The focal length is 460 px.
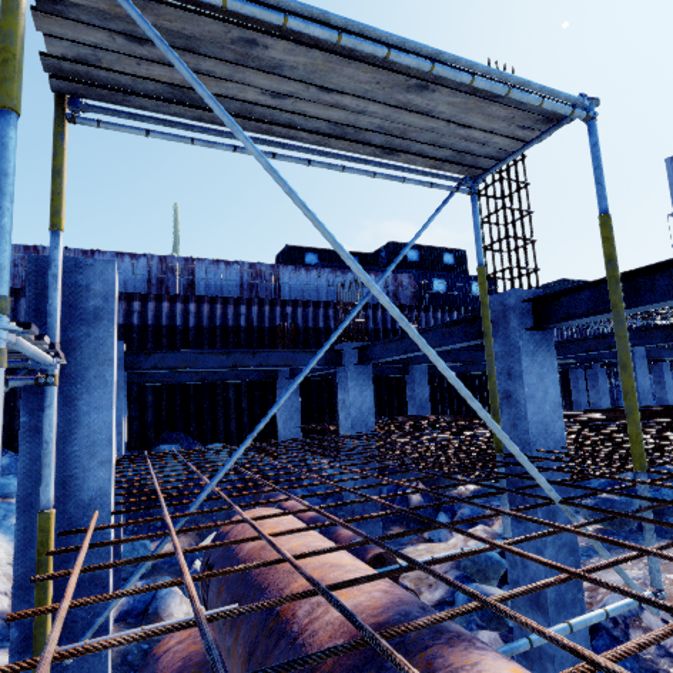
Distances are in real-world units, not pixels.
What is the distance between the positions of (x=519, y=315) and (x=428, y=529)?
367cm

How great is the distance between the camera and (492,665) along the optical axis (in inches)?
78.9

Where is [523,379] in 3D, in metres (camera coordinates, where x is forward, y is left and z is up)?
(5.45, -2.29, -0.53)

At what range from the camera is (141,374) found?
1329cm

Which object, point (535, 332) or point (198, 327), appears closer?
point (535, 332)

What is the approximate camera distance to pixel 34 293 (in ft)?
11.8

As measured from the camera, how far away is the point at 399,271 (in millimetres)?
25650

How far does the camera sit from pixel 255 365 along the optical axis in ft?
31.3

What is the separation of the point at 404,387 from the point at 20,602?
1943 cm

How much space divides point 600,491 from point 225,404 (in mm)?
16654

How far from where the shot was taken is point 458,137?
4278 mm

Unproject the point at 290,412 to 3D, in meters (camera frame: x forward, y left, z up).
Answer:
(14.55, 1.42, -2.41)

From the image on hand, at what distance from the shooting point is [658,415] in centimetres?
959

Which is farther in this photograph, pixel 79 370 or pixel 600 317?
pixel 600 317

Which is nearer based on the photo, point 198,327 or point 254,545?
point 254,545

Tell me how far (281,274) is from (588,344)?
50.4 ft

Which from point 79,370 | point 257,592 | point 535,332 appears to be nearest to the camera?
point 257,592

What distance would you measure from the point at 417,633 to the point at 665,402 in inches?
1024

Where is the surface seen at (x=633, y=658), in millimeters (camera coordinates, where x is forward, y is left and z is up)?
(5358, -3573, -3847)

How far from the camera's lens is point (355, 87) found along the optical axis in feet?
11.6

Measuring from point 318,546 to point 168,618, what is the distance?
4951 mm

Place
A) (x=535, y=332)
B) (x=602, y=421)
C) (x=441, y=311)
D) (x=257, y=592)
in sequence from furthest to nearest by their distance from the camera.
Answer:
(x=441, y=311)
(x=602, y=421)
(x=535, y=332)
(x=257, y=592)

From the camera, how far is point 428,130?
13.7 feet
